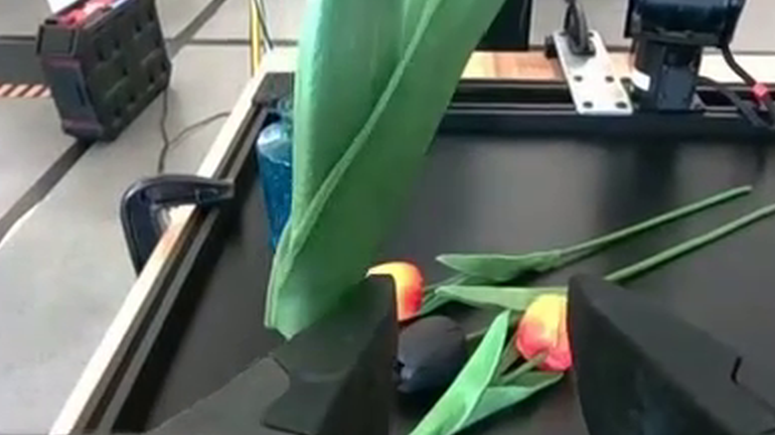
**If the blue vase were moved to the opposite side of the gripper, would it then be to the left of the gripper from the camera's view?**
No.

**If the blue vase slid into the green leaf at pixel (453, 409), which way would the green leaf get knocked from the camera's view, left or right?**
Right.

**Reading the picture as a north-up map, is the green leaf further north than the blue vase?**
No.

